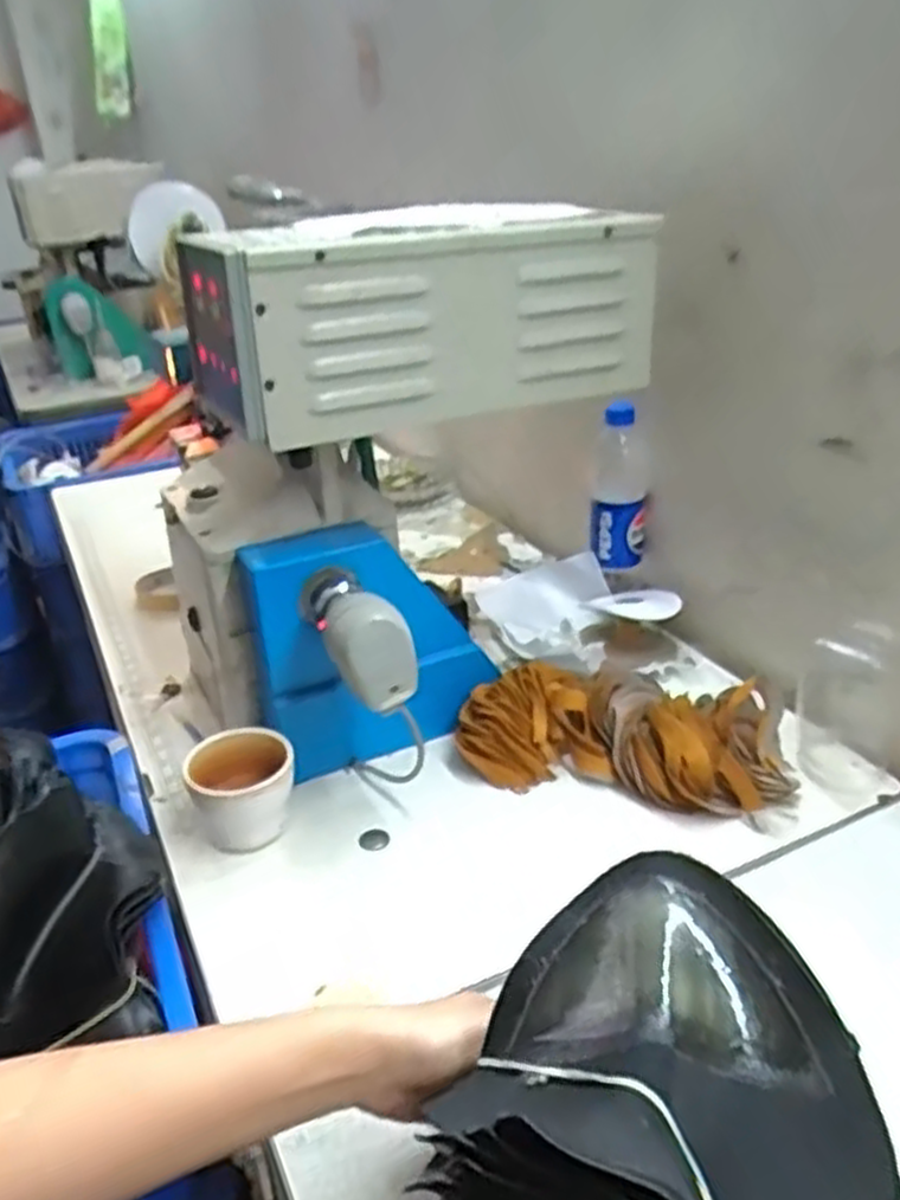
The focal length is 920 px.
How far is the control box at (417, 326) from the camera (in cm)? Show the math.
Opposite edges: (190, 351), (654, 289)
Physical size ~ 36.8 cm
Apparent size = sqrt((654 - 190)**2 + (351 - 289)**2) = 468 px
Depth = focal length * physical size / apparent size = 920 * 36.8 / 468 = 72.3 cm
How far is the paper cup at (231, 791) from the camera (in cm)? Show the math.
Opposite edges: (237, 728), (237, 854)
Physical size ~ 9.7 cm
Apparent size = 854 - 728 = 126 px
Depth = focal length * physical size / apparent size = 920 * 9.7 / 126 = 70.8 cm
